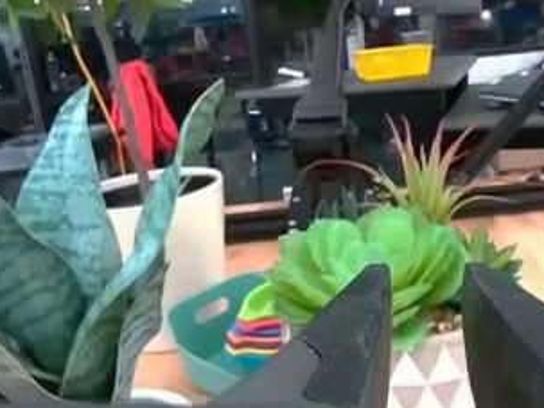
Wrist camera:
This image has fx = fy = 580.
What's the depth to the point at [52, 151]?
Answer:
Seen from the camera, the point at [52, 151] lies at a depth of 305 millimeters.
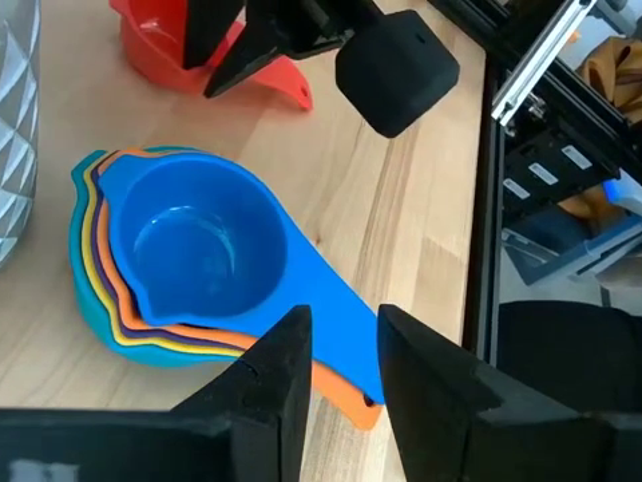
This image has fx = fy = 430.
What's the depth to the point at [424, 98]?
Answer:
Seen from the camera, the point at [424, 98] lies at a depth of 175 millimeters.
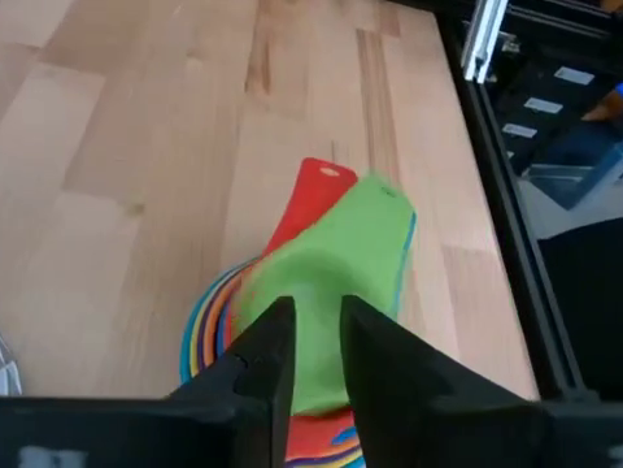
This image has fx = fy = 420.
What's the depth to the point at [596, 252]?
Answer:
Seen from the camera, the point at [596, 252] lies at a depth of 524 millimeters.
